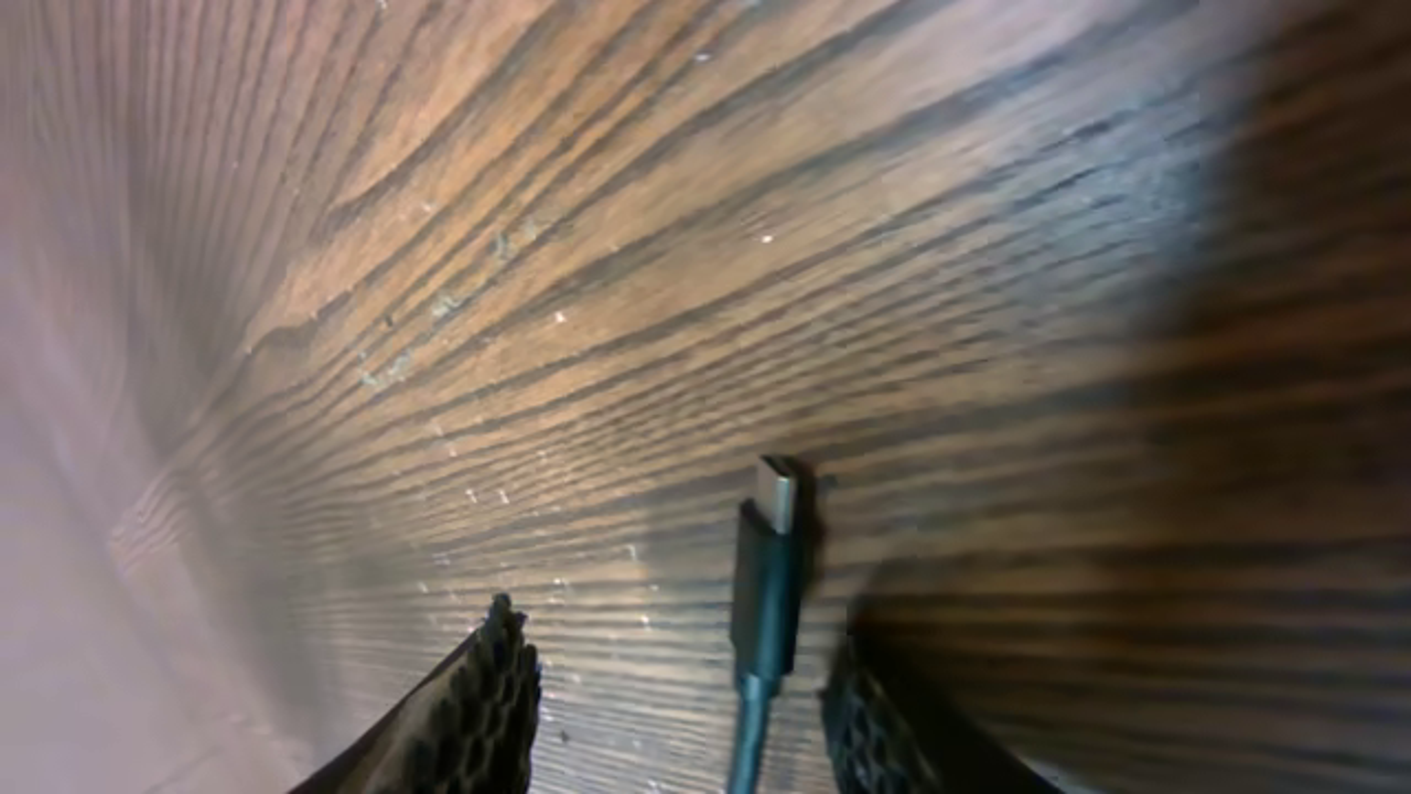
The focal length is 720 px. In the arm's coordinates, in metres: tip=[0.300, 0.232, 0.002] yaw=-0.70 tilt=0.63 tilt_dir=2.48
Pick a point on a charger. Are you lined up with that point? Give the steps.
Charger: at (768, 578)
Where the gripper would land if lowered vertically: (726, 627)
Error right in the image ≈ 0.004 m
Error up in the image ≈ 0.010 m
Image right, in the arm's axes = (cos(yaw), sin(yaw)) = (cos(-0.70), sin(-0.70)) = (0.765, -0.644)
Image up, in the arm's axes = (-sin(yaw), cos(yaw)) = (0.644, 0.765)
Move = error right × image right + error up × image up = 0.004 × (0.765, -0.644) + 0.010 × (0.644, 0.765) = (0.010, 0.005) m
Target = tip + move = (0.300, 0.232) + (0.010, 0.005) = (0.310, 0.237) m
Distance to move = √(0.010² + 0.005²) = 0.011 m
Lined up (within 0.02 m)? 0.011 < 0.02, so yes
